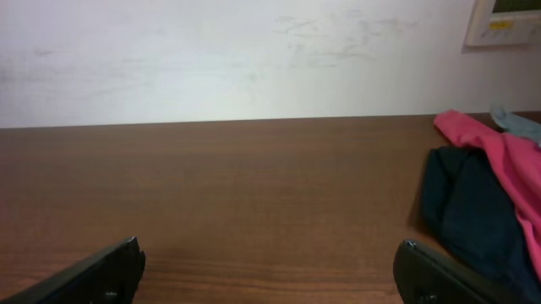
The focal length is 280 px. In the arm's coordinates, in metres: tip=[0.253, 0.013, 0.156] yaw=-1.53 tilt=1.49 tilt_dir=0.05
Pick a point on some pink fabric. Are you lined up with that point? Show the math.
Pink fabric: at (513, 154)
Going straight down, the gripper lands: below the image
Gap right in the image ~ 0.307 m
Gap up in the image ~ 0.240 m
Image right, in the arm's axes = (cos(yaw), sin(yaw)) = (cos(-1.53), sin(-1.53)) = (0.041, -0.999)
Image up, in the arm's axes = (-sin(yaw), cos(yaw)) = (0.999, 0.041)
Move = gap right * image right + gap up * image up = 0.307 * (0.041, -0.999) + 0.240 * (0.999, 0.041) = (0.252, -0.297) m
New position = tip + move = (0.253, 0.013) + (0.252, -0.297) = (0.505, -0.284) m
Length of the move = sqrt(0.252**2 + (-0.297)**2) = 0.390 m
Lined up (within 0.02 m)? 0.390 >= 0.02, so no
